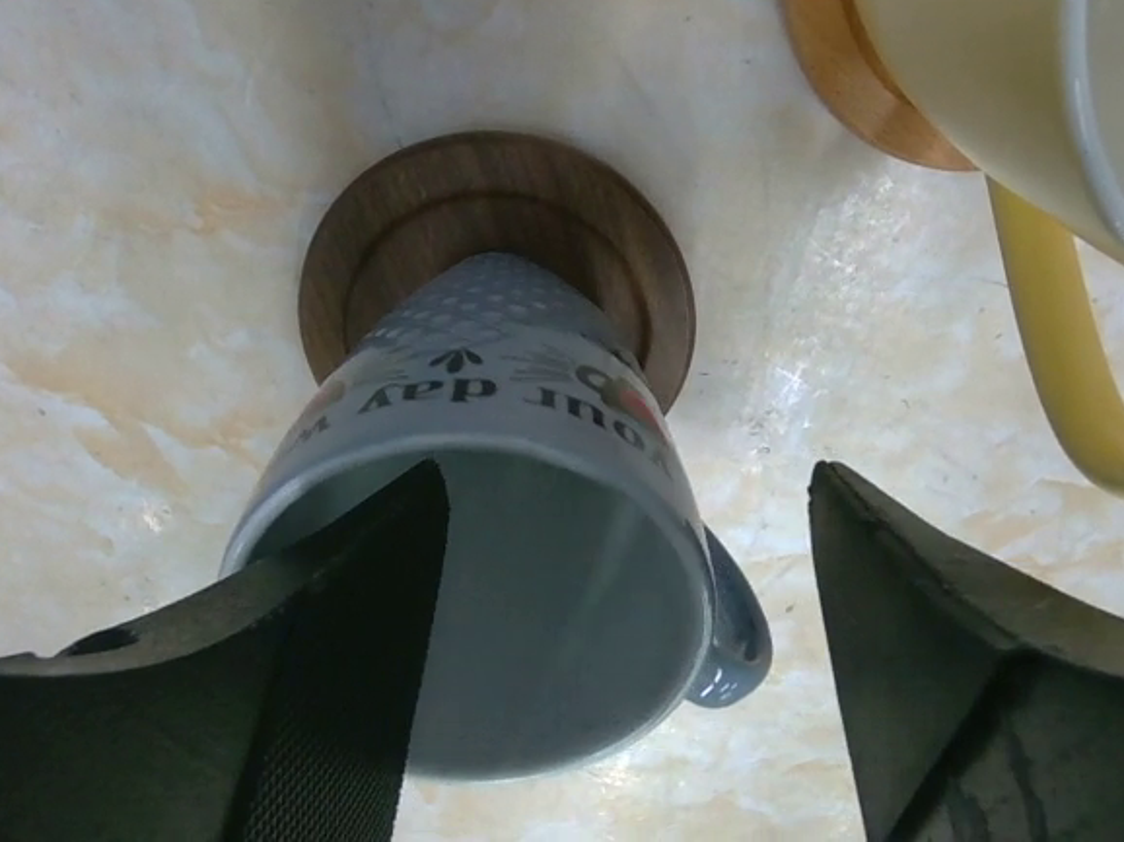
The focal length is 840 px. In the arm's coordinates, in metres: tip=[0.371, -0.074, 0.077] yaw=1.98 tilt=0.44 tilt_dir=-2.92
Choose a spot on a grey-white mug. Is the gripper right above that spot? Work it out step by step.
Grey-white mug: pixel (599, 627)
Spot straight below the gripper: (607, 350)
Gap right in the image: about -0.006 m
Gap up in the image: about -0.020 m
Image right, in the arm's axes = (cos(yaw), sin(yaw)) = (cos(1.98), sin(1.98)) = (-0.398, 0.917)
Image up, in the arm's axes = (-sin(yaw), cos(yaw)) = (-0.917, -0.398)
Move = gap right * image right + gap up * image up = -0.006 * (-0.398, 0.917) + (-0.020) * (-0.917, -0.398) = (0.021, 0.002) m
New position = tip + move = (0.371, -0.074) + (0.021, 0.002) = (0.392, -0.072) m
Distance to move = sqrt(0.021^2 + 0.002^2) = 0.021 m
Lined up (within 0.02 m)? 0.021 >= 0.02, so no
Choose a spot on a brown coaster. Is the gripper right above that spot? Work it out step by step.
Brown coaster: pixel (479, 191)
Spot straight below the gripper: (607, 350)
Gap right in the image: about -0.027 m
Gap up in the image: about 0.041 m
Image right, in the arm's axes = (cos(yaw), sin(yaw)) = (cos(1.98), sin(1.98)) = (-0.398, 0.917)
Image up, in the arm's axes = (-sin(yaw), cos(yaw)) = (-0.917, -0.398)
Move = gap right * image right + gap up * image up = -0.027 * (-0.398, 0.917) + 0.041 * (-0.917, -0.398) = (-0.027, -0.041) m
New position = tip + move = (0.371, -0.074) + (-0.027, -0.041) = (0.344, -0.115) m
Distance to move = sqrt((-0.027)^2 + (-0.041)^2) = 0.049 m
Lined up (within 0.02 m)? 0.049 >= 0.02, so no
